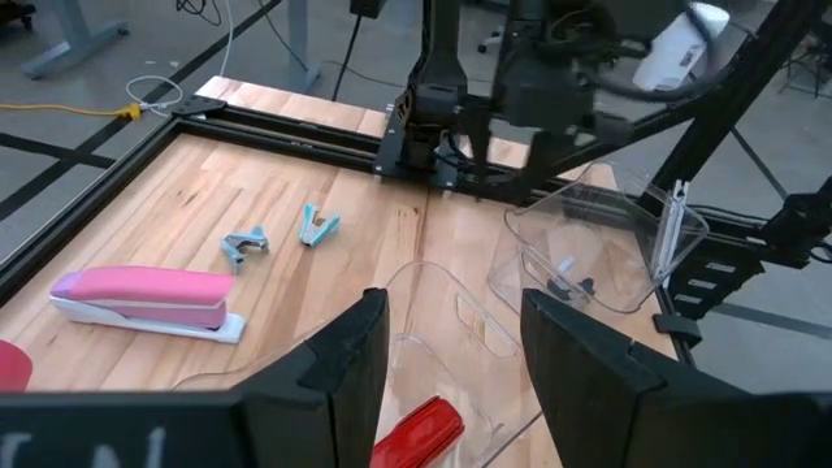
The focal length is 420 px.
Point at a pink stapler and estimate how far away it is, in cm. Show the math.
Position in the image: (139, 298)
Opposite edges: (54, 284), (225, 308)
Apparent span = sqrt((225 - 54)^2 + (308 - 284)^2) = 173 px
Real span: about 15.9 cm
Depth = focal length * real span / apparent span = 420 * 15.9 / 173 = 38.6 cm
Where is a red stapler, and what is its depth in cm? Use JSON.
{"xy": [414, 446], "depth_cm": 33.5}
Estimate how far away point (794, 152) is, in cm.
299.7
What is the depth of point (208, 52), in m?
2.528
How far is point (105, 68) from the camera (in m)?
2.225
